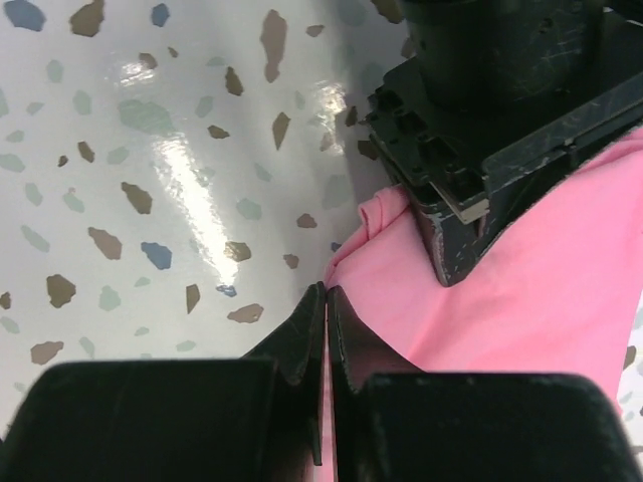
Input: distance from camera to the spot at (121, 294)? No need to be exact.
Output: About 9 inches
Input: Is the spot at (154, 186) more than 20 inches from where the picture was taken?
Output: No
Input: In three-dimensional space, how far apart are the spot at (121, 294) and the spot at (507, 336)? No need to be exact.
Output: About 9 inches
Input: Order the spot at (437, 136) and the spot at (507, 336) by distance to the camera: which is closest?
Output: The spot at (437, 136)
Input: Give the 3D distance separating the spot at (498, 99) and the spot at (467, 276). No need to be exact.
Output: About 5 inches
